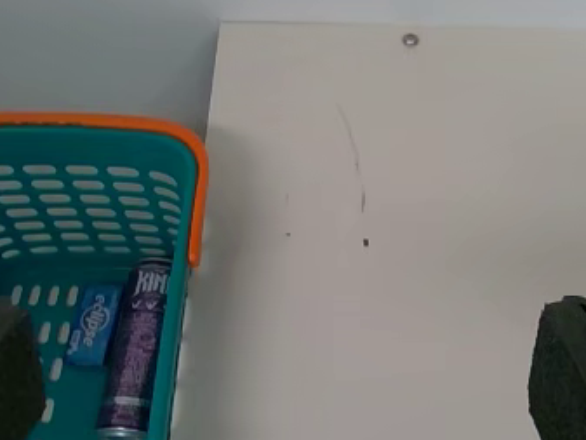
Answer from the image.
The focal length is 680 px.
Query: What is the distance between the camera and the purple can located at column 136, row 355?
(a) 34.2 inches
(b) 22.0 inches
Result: (b)
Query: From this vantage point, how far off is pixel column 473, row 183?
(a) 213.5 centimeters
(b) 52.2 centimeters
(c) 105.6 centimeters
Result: (b)
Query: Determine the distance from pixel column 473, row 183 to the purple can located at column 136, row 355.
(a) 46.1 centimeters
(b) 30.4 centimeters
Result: (b)
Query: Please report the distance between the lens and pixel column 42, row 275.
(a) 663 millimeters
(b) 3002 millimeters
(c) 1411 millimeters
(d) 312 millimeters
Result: (a)
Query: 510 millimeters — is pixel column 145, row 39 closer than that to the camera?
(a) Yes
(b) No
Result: (b)
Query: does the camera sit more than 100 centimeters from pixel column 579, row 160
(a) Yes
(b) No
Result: (b)
